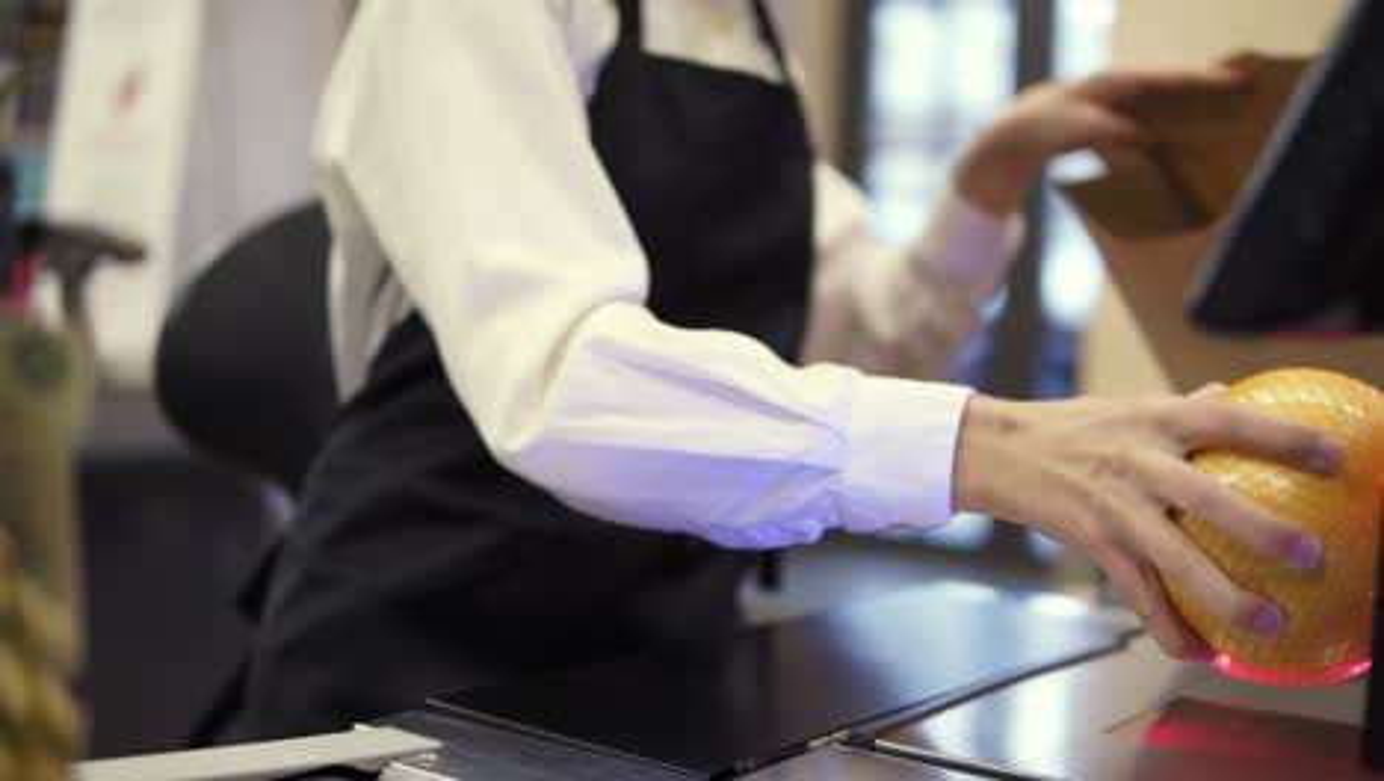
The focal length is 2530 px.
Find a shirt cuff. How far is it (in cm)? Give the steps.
Position in the image: (900, 454)
Opposite edges: (879, 531), (921, 383)
Size in the image = sqrt((921 - 879)**2 + (531 - 383)**2) = 154 px
True size ~ 7.5 cm
Distance from the camera = focal length * true size / size in the image = 2530 * 7.5 / 154 = 123.2 cm
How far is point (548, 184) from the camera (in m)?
1.31
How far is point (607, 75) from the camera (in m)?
1.47
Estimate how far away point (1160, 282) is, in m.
1.49
